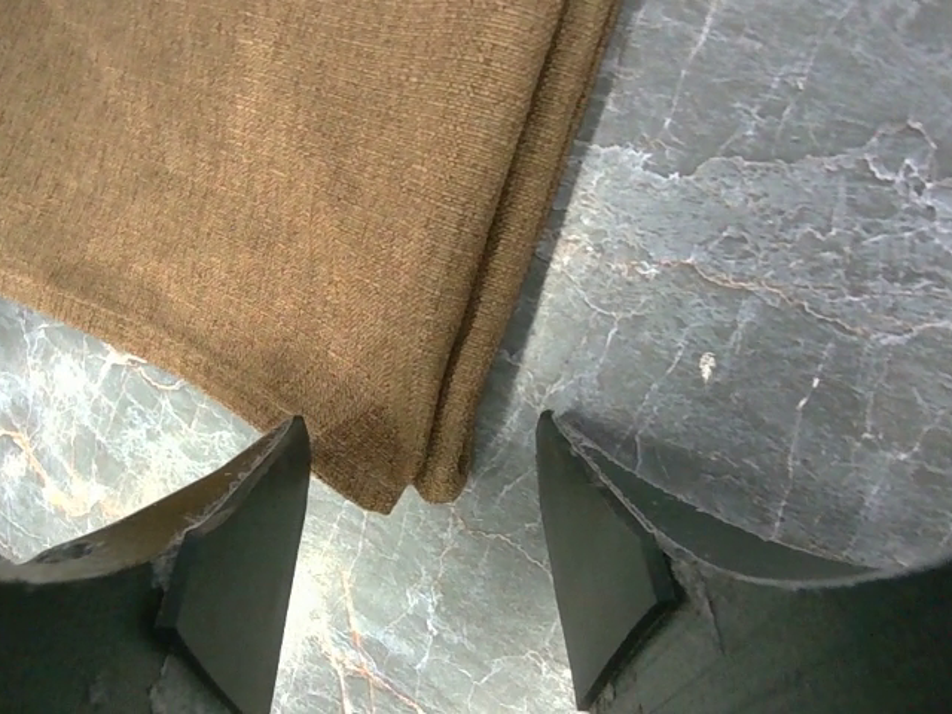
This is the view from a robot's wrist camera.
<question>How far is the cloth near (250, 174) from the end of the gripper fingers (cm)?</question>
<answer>approximately 8.9 cm</answer>
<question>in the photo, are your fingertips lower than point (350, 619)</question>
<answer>no</answer>
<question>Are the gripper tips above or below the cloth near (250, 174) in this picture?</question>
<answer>below</answer>
